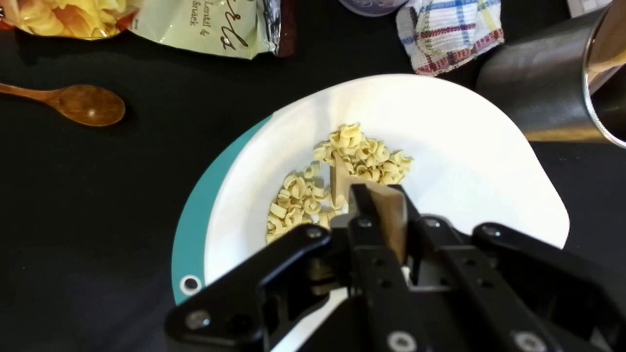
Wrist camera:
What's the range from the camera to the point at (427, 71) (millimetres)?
447 millimetres
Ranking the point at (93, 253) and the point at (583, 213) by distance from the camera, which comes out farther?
the point at (583, 213)
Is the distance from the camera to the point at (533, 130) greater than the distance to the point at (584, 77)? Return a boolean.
true
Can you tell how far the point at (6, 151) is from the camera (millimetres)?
366 millimetres
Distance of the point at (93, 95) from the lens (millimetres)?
364 millimetres
